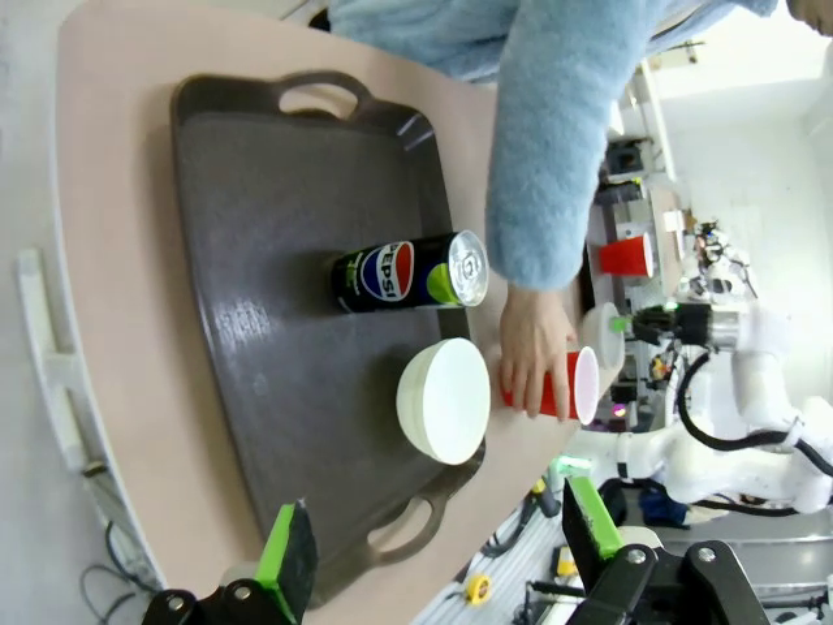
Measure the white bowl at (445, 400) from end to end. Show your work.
Physical span ~ 10.6 cm
Endpoints: (443, 340), (443, 464)
Span in the image = 464 - 340 = 124 px
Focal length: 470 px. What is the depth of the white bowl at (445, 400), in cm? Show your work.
Distance = focal length * physical span / span in the image = 470 * 10.6 / 124 = 40.2 cm
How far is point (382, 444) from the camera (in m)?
0.407
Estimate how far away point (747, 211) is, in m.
4.015
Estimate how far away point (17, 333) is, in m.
0.743
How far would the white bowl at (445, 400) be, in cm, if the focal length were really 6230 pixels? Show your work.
Distance = focal length * physical span / span in the image = 6230 * 10.6 / 124 = 532.6 cm
